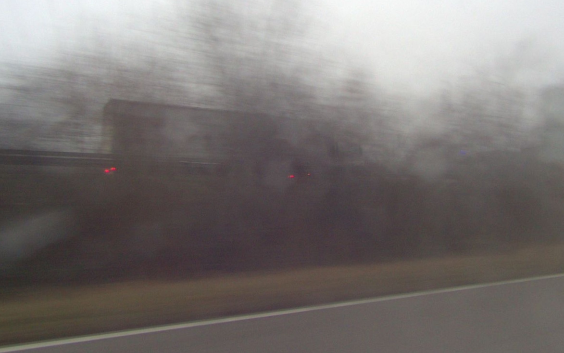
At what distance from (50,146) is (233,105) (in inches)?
175

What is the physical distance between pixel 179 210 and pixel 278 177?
2.53 meters

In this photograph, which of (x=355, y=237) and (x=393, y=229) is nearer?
(x=355, y=237)

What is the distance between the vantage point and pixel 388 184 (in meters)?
13.9

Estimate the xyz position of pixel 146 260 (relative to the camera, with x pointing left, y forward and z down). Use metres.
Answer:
(2.74, 9.53, 1.64)

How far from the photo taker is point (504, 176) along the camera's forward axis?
14.6m

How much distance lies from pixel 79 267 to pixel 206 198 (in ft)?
9.86

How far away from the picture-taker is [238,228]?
10.6 metres

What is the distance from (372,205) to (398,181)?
1638 millimetres

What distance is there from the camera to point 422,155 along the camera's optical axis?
13.8 m

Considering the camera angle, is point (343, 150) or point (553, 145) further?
point (343, 150)

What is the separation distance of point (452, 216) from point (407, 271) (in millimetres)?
7186

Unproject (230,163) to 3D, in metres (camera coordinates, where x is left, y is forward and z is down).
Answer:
(1.27, 11.75, -0.29)

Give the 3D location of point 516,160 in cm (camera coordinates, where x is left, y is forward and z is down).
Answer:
(-772, 1557, -51)

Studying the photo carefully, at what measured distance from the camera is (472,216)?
566 inches

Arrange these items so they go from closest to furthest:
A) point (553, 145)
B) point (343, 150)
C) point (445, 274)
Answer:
point (445, 274)
point (553, 145)
point (343, 150)

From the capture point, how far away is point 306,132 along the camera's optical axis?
1164 cm

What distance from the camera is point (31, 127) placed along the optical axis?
9418mm

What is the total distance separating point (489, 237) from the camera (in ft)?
42.8

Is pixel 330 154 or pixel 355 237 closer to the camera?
pixel 355 237

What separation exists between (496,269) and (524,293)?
169 cm

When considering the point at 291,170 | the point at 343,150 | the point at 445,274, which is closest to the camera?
the point at 445,274

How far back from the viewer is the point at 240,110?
1260 centimetres
